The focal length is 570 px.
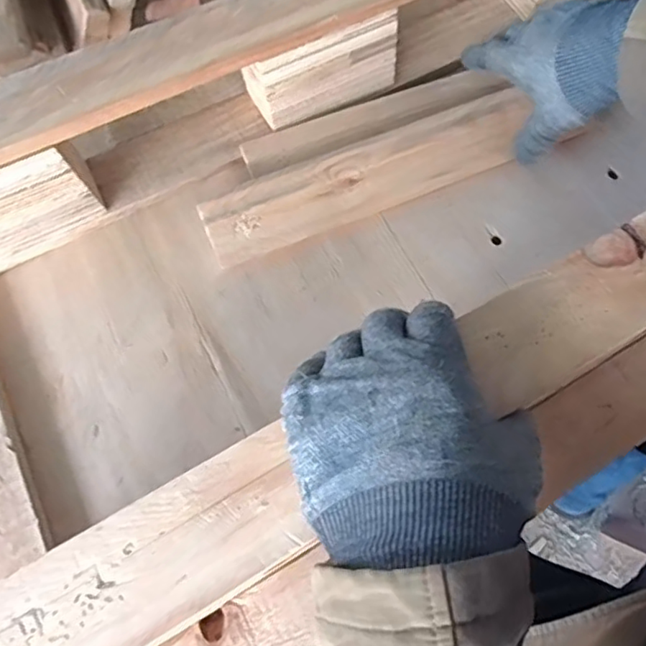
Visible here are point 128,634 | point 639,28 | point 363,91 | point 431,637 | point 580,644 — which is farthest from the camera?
point 363,91

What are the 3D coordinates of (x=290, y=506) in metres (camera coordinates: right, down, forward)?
(-0.014, 0.088, 0.296)

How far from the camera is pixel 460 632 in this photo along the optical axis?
215 millimetres

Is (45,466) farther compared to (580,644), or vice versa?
(45,466)

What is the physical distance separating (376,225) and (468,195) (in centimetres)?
8.4

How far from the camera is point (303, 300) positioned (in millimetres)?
455

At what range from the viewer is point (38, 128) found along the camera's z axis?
0.384 m

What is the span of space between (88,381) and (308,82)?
0.921 ft

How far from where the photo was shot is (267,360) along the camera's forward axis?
1.452ft

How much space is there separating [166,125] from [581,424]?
41.6 centimetres

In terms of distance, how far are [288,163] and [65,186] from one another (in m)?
0.166

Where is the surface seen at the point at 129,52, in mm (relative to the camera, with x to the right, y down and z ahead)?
(-135, -194, 405)

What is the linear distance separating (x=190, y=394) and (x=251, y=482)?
0.153 metres

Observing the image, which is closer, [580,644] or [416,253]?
[580,644]

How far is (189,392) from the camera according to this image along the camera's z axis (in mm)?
440

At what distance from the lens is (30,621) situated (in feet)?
0.960

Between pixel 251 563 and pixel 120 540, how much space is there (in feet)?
0.210

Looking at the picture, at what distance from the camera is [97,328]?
462 mm

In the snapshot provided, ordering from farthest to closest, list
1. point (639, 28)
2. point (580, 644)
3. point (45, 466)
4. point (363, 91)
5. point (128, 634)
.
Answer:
1. point (363, 91)
2. point (45, 466)
3. point (580, 644)
4. point (639, 28)
5. point (128, 634)

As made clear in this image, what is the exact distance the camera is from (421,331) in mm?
284

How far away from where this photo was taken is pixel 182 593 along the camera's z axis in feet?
0.948

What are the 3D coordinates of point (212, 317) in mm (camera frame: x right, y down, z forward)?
(-83, -7, 457)
